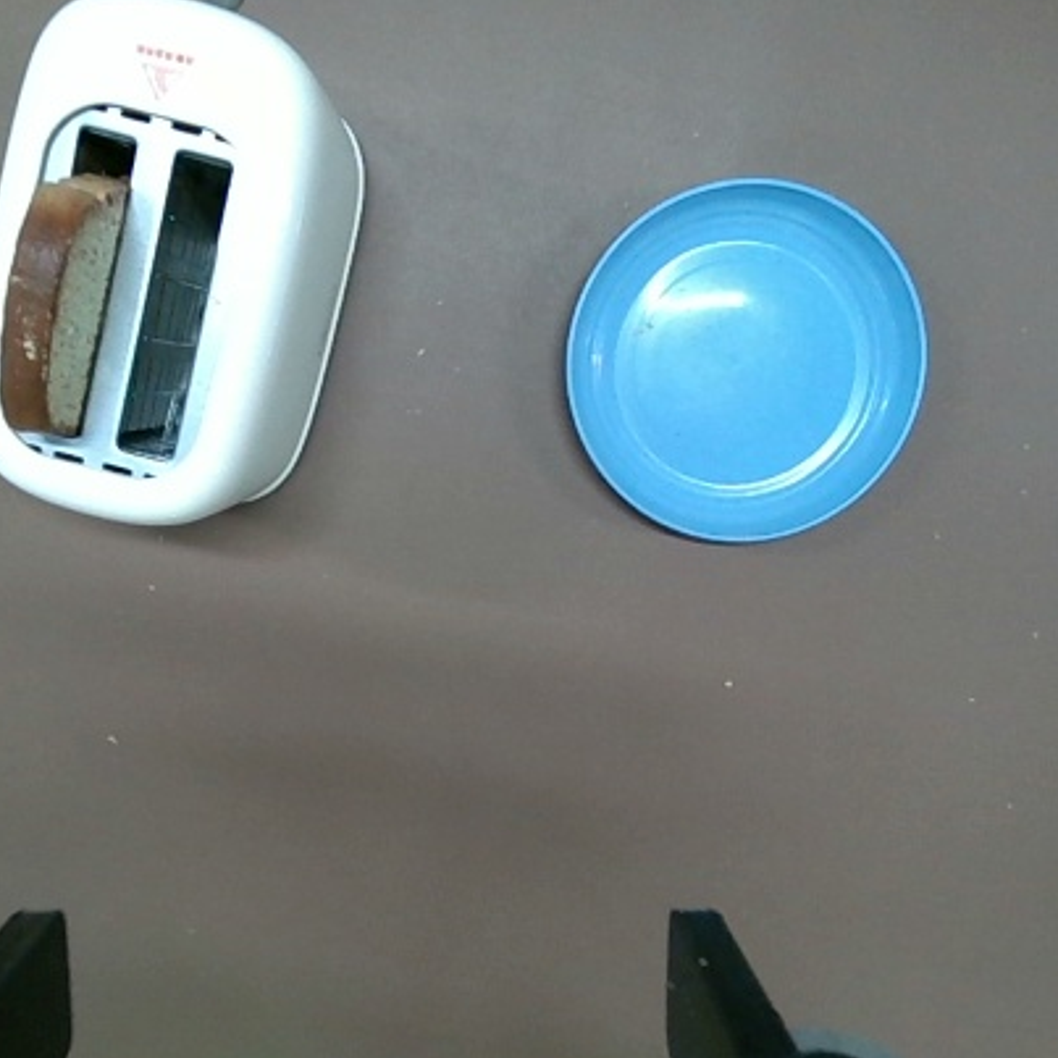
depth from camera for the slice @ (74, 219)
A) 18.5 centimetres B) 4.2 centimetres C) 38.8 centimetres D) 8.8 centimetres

C

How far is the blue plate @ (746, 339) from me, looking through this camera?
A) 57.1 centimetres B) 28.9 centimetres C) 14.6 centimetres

A

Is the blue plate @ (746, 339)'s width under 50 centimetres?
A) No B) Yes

B

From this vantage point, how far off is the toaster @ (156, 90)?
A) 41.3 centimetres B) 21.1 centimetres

A

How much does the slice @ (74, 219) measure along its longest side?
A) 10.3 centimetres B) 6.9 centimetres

A

